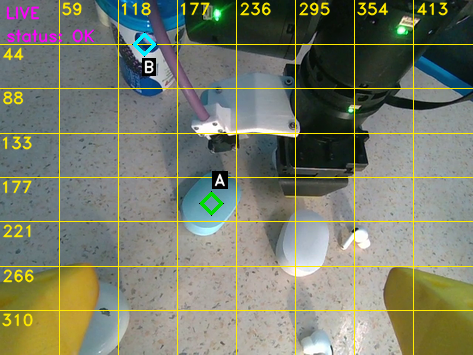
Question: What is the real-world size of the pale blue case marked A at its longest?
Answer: Around 5.9 cm long.

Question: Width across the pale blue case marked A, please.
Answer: Just about 4.1 cm.

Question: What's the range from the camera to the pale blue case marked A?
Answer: Approximately 24.2 cm.

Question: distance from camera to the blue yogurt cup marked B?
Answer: Its depth is about 25.7 cm.

